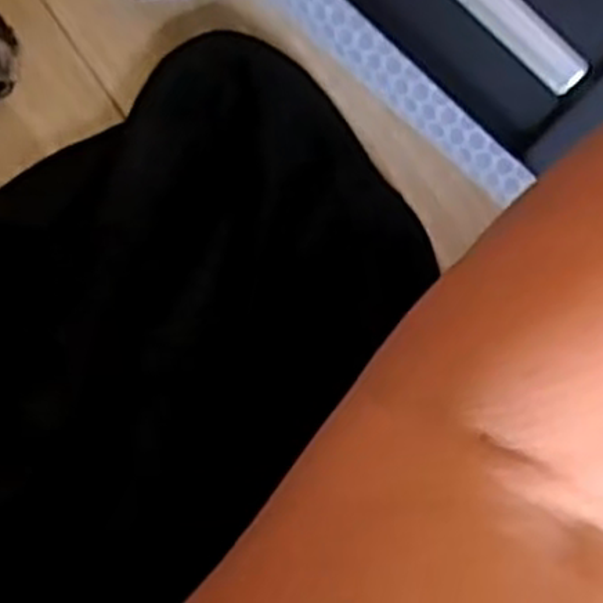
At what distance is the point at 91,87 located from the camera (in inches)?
22.54

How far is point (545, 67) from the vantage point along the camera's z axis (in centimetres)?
44.5

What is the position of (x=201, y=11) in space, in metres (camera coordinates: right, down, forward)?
(-0.059, -0.169, 0.588)

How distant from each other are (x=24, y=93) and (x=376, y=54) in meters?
0.20

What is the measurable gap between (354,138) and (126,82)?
0.444ft

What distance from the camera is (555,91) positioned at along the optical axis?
443mm

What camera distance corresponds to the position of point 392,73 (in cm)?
54.4

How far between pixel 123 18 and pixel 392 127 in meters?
0.17

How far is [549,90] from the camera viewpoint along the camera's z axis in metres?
0.45

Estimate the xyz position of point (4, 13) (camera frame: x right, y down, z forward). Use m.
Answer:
(-0.170, -0.165, 0.573)

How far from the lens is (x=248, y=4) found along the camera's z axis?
0.59 metres

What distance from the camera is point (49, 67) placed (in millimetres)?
572

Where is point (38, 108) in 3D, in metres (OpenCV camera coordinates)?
(-0.150, -0.110, 0.568)

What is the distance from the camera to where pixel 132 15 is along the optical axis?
58.2 centimetres

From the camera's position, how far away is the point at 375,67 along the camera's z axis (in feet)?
1.79

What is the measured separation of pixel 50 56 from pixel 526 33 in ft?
0.90
